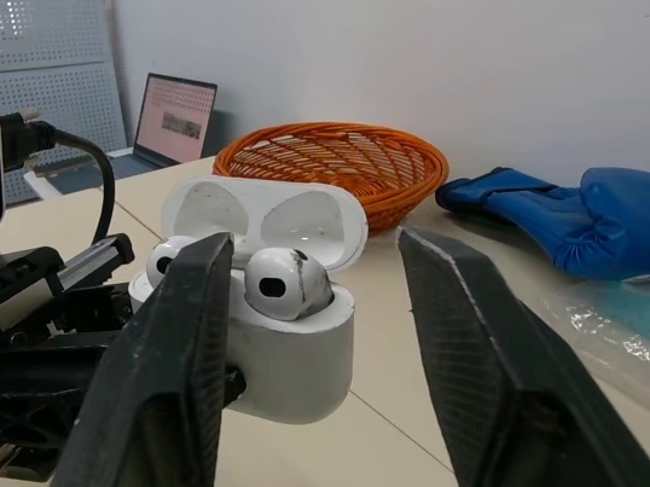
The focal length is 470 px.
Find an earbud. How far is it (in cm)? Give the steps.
Pixel: (285, 282)
Endpoints: (245, 284), (330, 284)
Size in pixels = 330 − 245 = 85 px
True size ≈ 2.1 cm
Depth = focal length × true size / size in pixels = 470 × 2.1 / 85 = 11.6 cm
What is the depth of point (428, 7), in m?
0.642
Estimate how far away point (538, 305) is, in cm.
41.8
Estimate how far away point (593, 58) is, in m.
0.509
